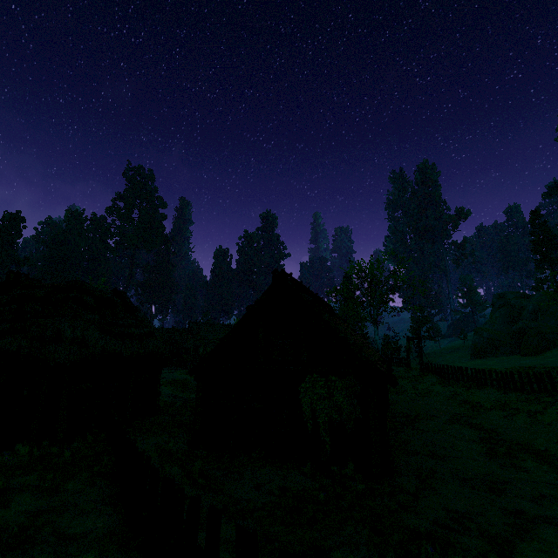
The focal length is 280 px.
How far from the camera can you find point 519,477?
33.0 feet

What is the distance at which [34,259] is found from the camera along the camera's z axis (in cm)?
7669

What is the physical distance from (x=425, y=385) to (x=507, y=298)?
47.3m

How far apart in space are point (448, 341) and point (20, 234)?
114290 millimetres

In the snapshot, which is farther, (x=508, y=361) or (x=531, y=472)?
(x=508, y=361)

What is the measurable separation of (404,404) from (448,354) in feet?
141

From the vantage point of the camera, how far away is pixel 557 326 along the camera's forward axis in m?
41.4

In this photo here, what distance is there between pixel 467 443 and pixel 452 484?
17.4 feet

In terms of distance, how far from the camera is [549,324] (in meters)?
42.4

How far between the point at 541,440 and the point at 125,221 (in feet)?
290

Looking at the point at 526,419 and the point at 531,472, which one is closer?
the point at 531,472

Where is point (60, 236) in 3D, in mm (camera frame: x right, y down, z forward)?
(-58515, -11329, 74750)

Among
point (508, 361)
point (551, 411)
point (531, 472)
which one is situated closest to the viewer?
point (531, 472)

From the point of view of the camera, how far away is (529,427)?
14.3m

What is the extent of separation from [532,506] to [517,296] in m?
61.6

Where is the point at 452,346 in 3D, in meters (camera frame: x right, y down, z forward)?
(39.22, 15.24, 62.91)

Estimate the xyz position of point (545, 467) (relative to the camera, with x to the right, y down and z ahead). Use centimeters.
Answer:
(1046, 742, 1096)

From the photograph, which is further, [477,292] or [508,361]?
[477,292]

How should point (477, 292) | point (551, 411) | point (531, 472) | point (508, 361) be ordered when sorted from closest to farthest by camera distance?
point (531, 472), point (551, 411), point (508, 361), point (477, 292)

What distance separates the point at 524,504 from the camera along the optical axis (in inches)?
328

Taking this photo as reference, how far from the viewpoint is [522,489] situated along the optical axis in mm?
9203

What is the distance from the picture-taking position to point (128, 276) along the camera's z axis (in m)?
79.1

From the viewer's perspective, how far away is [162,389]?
24.0 meters
